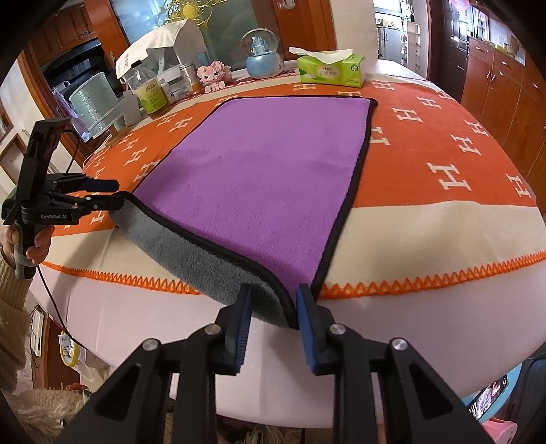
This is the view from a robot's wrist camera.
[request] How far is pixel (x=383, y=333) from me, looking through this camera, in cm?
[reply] roughly 12 cm
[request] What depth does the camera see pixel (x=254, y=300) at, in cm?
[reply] roughly 12 cm
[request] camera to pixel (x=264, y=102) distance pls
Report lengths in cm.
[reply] roughly 32 cm
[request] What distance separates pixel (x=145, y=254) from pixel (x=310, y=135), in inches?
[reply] roughly 9 in
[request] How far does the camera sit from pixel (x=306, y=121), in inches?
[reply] roughly 10 in
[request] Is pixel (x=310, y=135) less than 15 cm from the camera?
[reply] no
